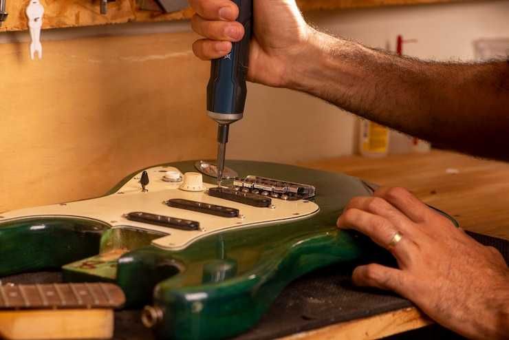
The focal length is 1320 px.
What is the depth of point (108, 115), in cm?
143.9
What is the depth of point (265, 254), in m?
1.042
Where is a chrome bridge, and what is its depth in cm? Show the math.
Position in the image: (274, 188)
Endpoints: (233, 182), (314, 193)
Size in pixels = √((314 − 233)² + (193 − 182)²) = 82 px
True size ≈ 7.6 cm
Depth = focal length × true size / size in pixels = 1320 × 7.6 / 82 = 122.3 cm
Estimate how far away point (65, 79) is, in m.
1.382
